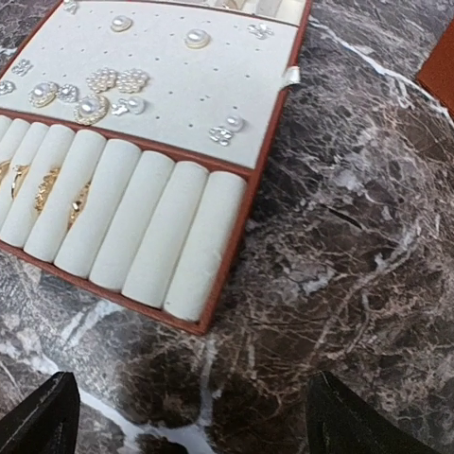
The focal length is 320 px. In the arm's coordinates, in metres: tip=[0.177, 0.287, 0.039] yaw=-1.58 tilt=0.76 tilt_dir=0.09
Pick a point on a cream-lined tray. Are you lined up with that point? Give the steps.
Cream-lined tray: at (127, 202)
Going straight down, the gripper lands at: (198, 378)
Gap right in the picture ≈ -0.025 m
Gap up in the picture ≈ 0.067 m
Picture right, in the arm's axes = (cos(yaw), sin(yaw)) = (cos(-1.58), sin(-1.58)) = (-0.009, -1.000)
Picture up, in the arm's axes = (-sin(yaw), cos(yaw)) = (1.000, -0.009)
Move = gap right × picture right + gap up × picture up = -0.025 × (-0.009, -1.000) + 0.067 × (1.000, -0.009) = (0.067, 0.024) m
Target = tip + move = (0.177, 0.287) + (0.067, 0.024) = (0.244, 0.311) m
Length of the move = √(0.067² + 0.024²) = 0.071 m
Lined up (within 0.02 m)? 0.071 ≥ 0.02, so no
